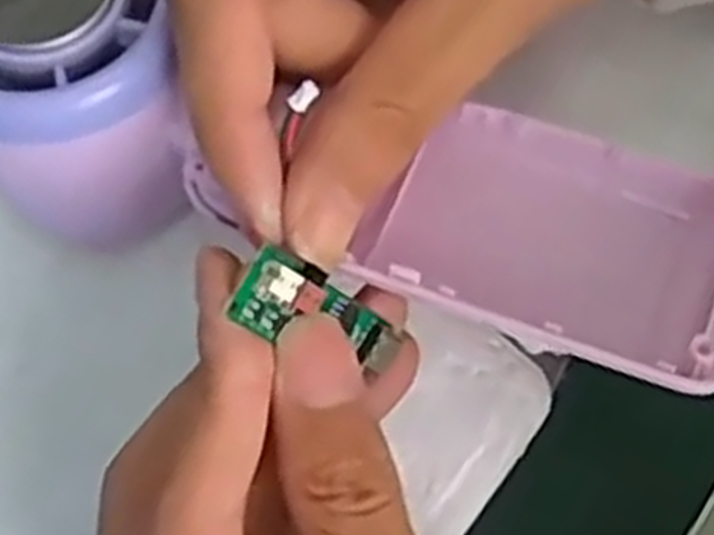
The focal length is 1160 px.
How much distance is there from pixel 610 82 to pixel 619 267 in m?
0.073

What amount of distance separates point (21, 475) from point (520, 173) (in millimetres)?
125

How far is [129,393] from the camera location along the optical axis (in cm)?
25.7

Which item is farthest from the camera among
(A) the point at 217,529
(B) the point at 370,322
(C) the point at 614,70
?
(C) the point at 614,70

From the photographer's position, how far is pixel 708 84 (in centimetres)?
28.0

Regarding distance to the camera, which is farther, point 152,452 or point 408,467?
point 408,467

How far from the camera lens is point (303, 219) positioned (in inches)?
8.22

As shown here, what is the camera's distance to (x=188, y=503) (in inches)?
7.69

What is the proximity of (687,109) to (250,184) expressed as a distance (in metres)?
0.127

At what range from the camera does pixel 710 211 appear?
22.2 cm

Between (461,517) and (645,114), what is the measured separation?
0.106 m

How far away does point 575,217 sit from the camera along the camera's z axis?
0.232 meters

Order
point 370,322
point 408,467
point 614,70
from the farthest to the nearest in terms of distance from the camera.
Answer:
point 614,70
point 408,467
point 370,322

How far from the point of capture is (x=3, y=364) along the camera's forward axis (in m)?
0.258

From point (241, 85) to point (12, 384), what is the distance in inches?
3.89

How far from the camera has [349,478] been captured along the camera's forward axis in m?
0.204

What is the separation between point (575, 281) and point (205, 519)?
0.286 ft

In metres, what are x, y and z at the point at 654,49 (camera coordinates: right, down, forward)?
(0.071, -0.052, 0.282)

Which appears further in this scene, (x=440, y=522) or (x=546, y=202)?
(x=440, y=522)

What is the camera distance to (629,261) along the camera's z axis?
229 millimetres

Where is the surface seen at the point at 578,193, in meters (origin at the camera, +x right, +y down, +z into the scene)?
(0.043, -0.015, 0.232)

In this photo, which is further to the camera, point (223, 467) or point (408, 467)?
point (408, 467)

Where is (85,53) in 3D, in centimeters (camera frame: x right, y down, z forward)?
(-5.1, -4.0, 21.4)
